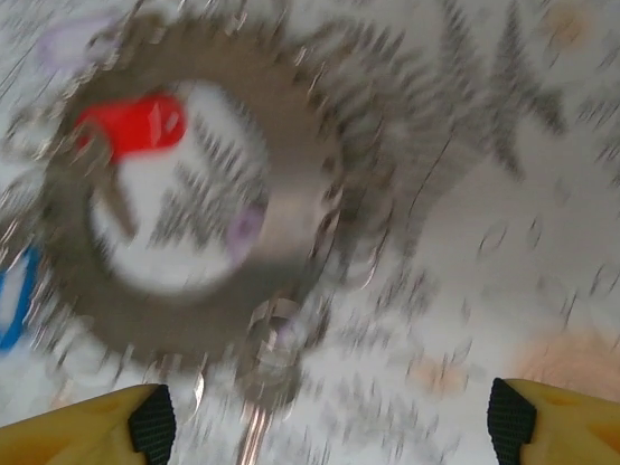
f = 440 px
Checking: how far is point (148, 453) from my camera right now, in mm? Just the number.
83
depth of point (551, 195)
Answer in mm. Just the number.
136
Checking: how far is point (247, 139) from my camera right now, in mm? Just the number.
171
